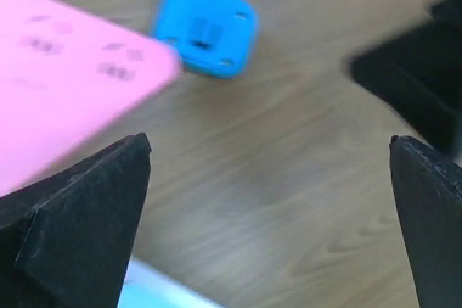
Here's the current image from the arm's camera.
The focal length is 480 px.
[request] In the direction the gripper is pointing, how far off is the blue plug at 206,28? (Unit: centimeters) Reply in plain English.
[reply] The axial distance from the jaws to the blue plug at 206,28 is 15.4 centimeters.
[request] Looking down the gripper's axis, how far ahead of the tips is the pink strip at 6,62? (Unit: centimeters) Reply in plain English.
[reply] Counting only the direction the gripper points, the pink strip at 6,62 is ahead of the jaw tips by 8.5 centimeters.
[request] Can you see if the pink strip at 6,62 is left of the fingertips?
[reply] Yes
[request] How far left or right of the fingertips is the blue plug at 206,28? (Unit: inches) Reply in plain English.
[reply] The left/right displacement of the blue plug at 206,28 relative to the tool tip is 1.9 inches left.
